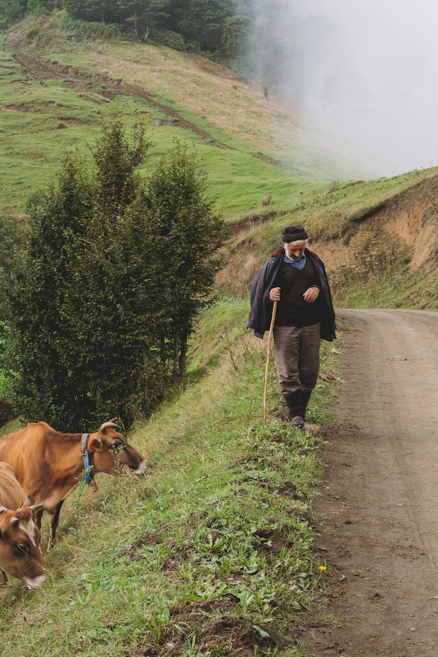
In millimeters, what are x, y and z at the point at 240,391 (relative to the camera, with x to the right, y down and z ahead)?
(415, 1221, 12569)

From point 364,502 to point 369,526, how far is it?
1.85ft

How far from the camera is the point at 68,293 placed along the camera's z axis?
66.6 ft

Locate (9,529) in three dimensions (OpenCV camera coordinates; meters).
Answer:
(-2.37, 2.27, 7.42)

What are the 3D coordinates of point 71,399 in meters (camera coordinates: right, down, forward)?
(-5.07, 2.44, 22.26)

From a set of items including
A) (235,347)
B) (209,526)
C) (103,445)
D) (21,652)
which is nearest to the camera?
(21,652)

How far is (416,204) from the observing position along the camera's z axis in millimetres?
36197

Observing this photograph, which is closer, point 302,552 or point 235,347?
point 302,552

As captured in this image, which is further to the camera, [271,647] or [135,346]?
[135,346]

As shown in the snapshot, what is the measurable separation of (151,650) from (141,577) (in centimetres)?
112

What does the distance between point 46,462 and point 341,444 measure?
5.12 metres

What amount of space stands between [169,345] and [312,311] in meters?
14.4

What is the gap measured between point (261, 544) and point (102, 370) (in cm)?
1593

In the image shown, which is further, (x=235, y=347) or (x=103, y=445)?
(x=235, y=347)

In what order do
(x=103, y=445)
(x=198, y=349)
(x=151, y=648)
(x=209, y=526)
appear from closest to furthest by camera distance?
1. (x=151, y=648)
2. (x=209, y=526)
3. (x=103, y=445)
4. (x=198, y=349)

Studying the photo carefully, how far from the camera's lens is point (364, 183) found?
47.0 meters

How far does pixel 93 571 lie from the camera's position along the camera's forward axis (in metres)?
5.98

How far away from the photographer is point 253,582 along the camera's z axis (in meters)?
4.78

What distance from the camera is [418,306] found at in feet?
96.6

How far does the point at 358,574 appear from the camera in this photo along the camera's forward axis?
509cm

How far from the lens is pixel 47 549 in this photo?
10.0 m

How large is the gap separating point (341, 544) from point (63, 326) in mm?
16459

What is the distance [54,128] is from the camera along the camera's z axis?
76.7 meters
